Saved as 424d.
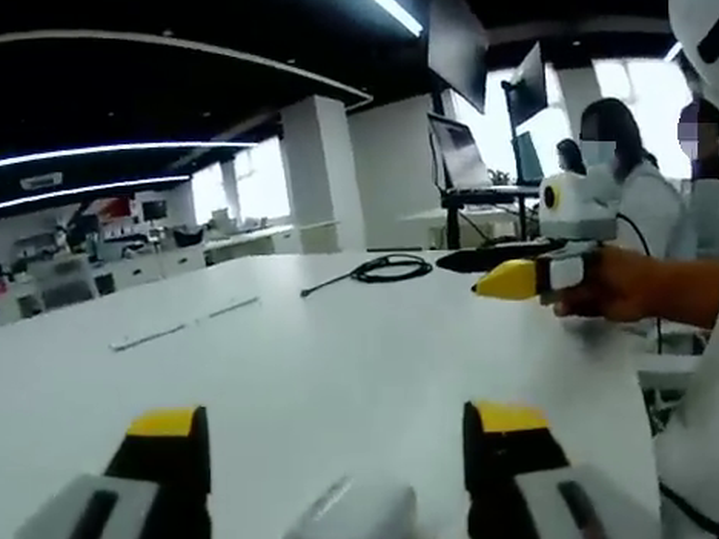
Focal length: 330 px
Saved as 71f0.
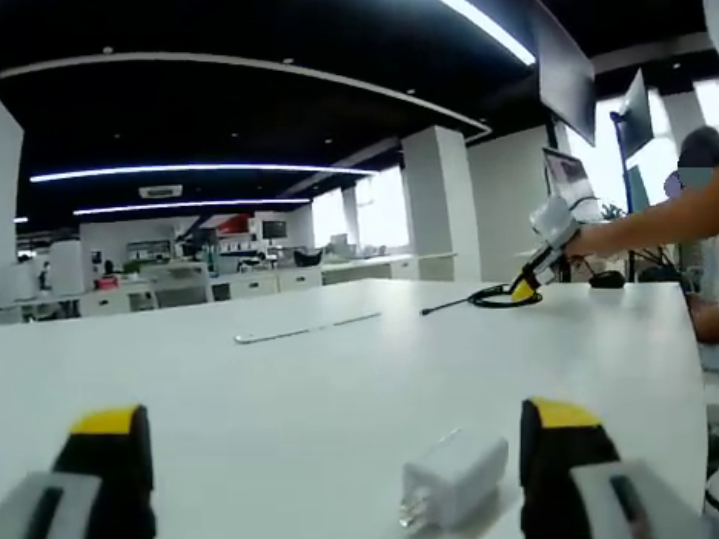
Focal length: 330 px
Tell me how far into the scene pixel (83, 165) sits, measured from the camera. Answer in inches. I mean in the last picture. 126.5 inches.
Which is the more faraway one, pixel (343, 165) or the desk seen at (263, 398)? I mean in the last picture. Pixel (343, 165).
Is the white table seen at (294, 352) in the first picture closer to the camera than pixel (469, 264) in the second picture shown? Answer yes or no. Yes.
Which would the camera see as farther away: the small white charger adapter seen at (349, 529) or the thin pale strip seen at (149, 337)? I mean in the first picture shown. The thin pale strip.
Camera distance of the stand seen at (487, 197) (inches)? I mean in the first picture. 33.4 inches.
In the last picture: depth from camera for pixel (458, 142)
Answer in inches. 182.7 inches.
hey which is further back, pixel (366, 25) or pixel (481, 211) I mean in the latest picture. Pixel (481, 211).
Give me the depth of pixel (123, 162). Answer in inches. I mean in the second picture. 142.1 inches.
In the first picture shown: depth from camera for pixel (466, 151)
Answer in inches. 38.4 inches.
